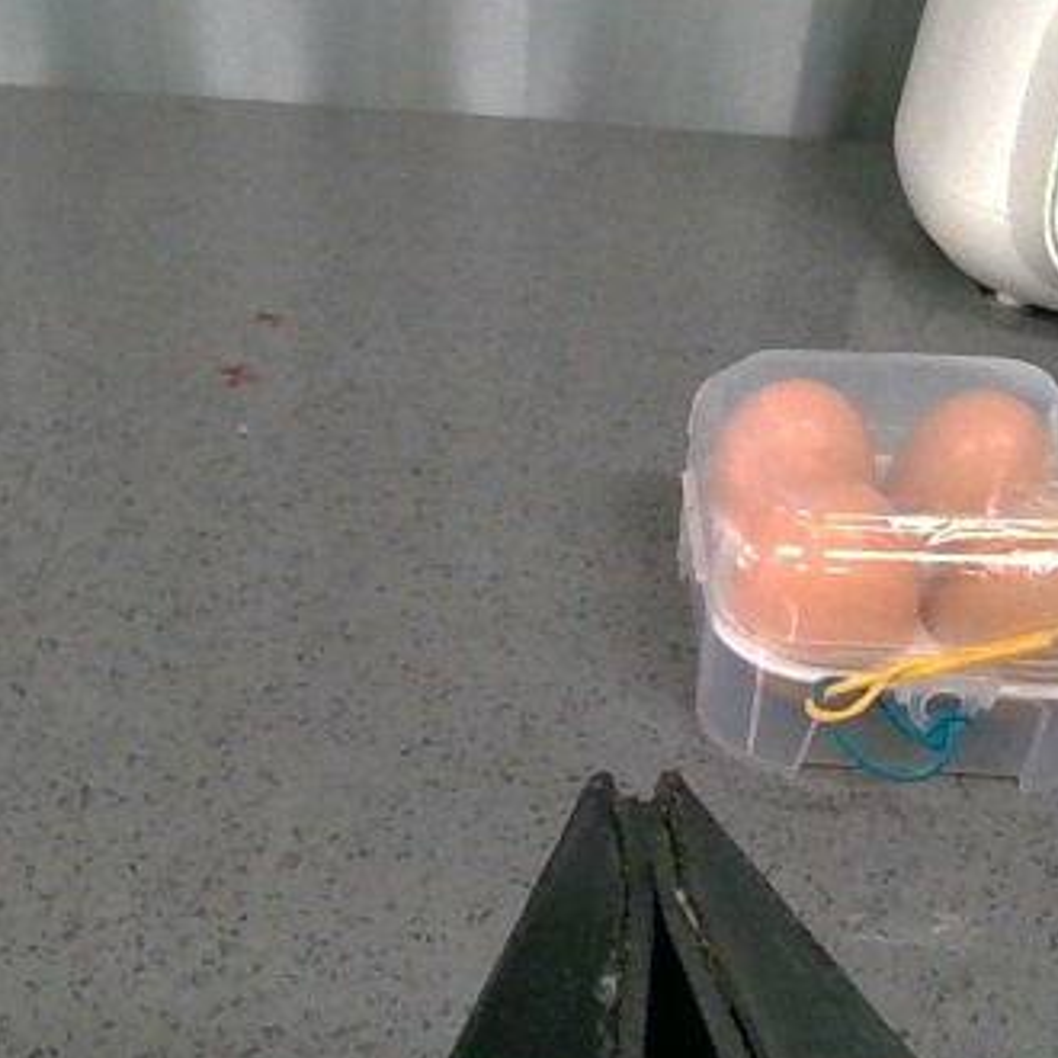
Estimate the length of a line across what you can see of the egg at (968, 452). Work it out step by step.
Physical size ≈ 3.5 cm
Endpoints: (902, 452), (1049, 452)
Size in the image = 1049 - 902 = 147 px
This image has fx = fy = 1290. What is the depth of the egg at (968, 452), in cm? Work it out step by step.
Distance from the camera = focal length * physical size / size in the image = 1290 * 3.5 / 147 = 30.7 cm
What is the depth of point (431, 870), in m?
0.265
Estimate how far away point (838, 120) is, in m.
0.719
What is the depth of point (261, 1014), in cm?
23.4
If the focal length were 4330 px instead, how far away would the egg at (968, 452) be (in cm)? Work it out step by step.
Distance from the camera = focal length * physical size / size in the image = 4330 * 3.5 / 147 = 103.1 cm
